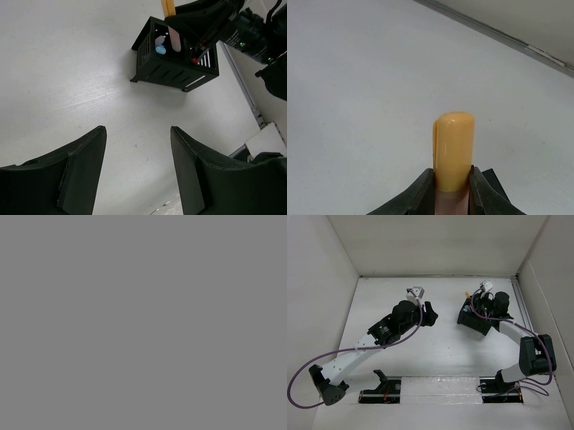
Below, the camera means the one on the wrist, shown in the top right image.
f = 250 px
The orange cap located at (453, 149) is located 2.5 centimetres from the end effector's fingertips.
